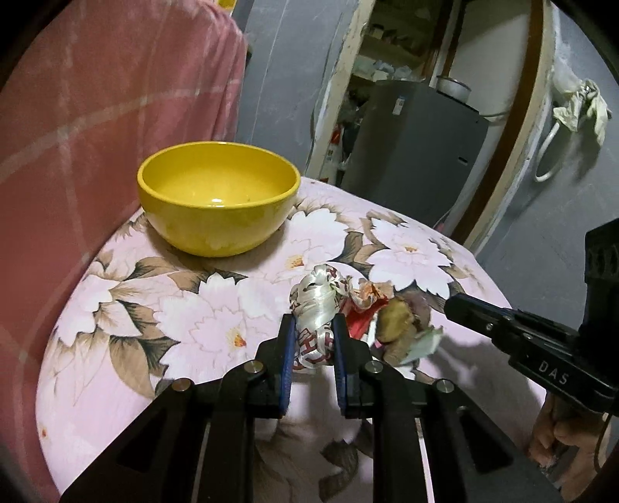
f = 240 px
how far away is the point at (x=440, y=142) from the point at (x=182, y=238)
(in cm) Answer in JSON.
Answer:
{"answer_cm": 112.1}
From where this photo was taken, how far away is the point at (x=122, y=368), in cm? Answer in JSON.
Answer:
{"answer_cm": 8.7}
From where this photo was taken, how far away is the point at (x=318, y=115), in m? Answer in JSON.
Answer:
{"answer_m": 0.514}
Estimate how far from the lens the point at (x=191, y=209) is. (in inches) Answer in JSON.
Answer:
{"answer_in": 4.9}
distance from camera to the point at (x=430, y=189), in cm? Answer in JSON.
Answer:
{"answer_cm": 102.3}
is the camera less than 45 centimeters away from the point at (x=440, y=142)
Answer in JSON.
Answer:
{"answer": false}
